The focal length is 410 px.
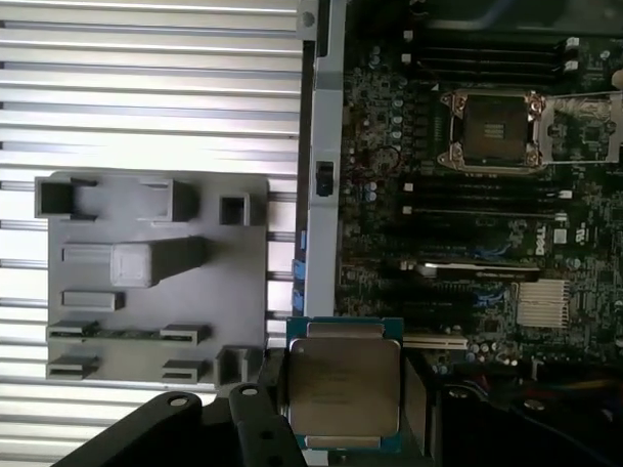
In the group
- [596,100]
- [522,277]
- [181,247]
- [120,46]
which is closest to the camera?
[522,277]

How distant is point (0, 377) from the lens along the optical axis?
0.41 metres

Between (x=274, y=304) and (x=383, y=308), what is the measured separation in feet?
0.35

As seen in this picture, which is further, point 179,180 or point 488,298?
point 179,180

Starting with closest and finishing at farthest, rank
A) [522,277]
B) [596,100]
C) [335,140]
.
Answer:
[335,140], [522,277], [596,100]

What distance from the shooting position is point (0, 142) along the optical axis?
40.8 centimetres

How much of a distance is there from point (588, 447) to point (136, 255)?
0.25 m

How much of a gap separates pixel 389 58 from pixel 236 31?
0.499 ft

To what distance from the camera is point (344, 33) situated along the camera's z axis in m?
0.24

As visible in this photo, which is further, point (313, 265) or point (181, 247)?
point (181, 247)

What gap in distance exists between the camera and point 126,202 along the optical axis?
399 mm

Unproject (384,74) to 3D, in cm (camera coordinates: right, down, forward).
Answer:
(6.7, -14.8, 37.6)

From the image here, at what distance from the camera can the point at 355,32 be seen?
0.38m

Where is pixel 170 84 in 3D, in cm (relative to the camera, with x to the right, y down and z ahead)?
(-14.0, -14.8, 40.2)

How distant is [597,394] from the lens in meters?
0.32

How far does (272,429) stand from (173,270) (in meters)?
0.24

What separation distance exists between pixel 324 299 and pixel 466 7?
0.29m

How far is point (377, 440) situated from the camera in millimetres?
155

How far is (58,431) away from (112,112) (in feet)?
1.10

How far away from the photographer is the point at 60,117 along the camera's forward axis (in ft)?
1.33

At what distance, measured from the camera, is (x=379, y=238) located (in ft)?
1.25

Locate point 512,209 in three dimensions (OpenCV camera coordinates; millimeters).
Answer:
(187, -22, 376)

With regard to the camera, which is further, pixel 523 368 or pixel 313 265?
pixel 523 368
